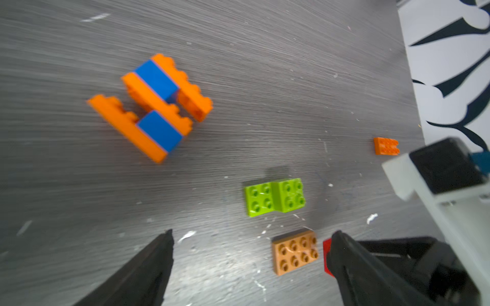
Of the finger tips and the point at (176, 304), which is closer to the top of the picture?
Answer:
the finger tips
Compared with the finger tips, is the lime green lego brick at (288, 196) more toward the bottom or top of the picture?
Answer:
top
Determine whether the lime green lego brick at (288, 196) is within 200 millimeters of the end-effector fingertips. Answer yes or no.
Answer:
yes
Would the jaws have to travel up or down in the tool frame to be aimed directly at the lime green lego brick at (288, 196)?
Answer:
down
